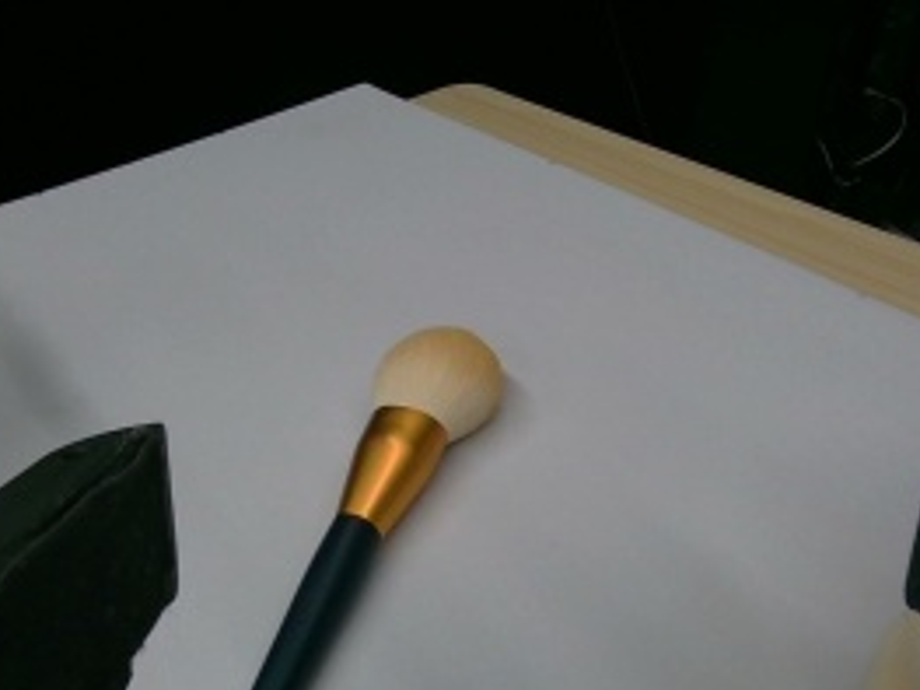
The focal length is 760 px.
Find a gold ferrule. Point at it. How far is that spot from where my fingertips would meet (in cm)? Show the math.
Where the fingertips would meet: pixel (524, 436), depth: about 11.2 cm
Gold ferrule: pixel (400, 446), depth: about 25.8 cm
Forward = object depth - fingertip depth = 25.8 - 11.2 = 14.6 cm
Right of the fingertips: about -3.0 cm
Down from the fingertips: about 1.2 cm
Total distance = sqrt(forward^2 + right^2 + down^2) = sqrt(14.6^2 + (-3.0)^2 + 1.2^2) = 15.0 cm
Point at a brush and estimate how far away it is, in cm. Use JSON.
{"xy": [435, 383], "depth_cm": 27.2}
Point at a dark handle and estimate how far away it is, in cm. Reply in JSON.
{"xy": [327, 590], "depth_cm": 22.5}
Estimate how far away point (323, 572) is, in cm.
22.9
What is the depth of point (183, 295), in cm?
37.5
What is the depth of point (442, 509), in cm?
26.2
